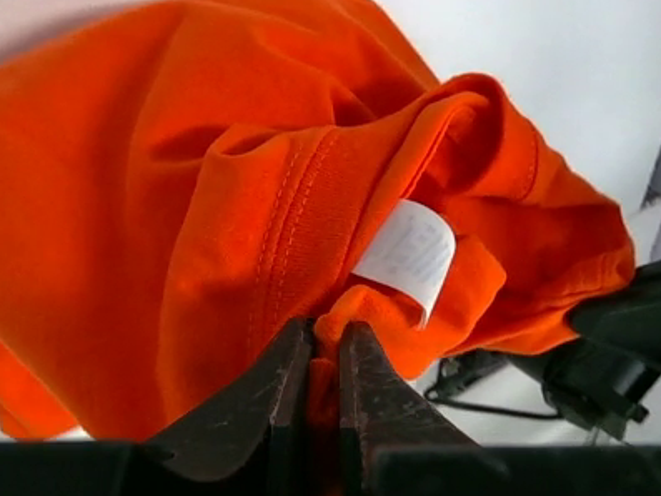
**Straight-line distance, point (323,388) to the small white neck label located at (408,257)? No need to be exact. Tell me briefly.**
roughly 49 millimeters

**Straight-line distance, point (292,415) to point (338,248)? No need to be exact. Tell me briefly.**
roughly 73 millimeters

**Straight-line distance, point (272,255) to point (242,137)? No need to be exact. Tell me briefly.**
roughly 41 millimeters

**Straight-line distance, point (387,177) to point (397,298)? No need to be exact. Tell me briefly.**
roughly 32 millimeters

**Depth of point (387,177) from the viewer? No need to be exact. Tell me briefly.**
About 167 millimeters from the camera.

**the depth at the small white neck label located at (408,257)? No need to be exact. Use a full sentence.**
The camera is 161 millimeters from the small white neck label located at (408,257).

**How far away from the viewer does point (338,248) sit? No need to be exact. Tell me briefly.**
It's about 160 millimeters away.

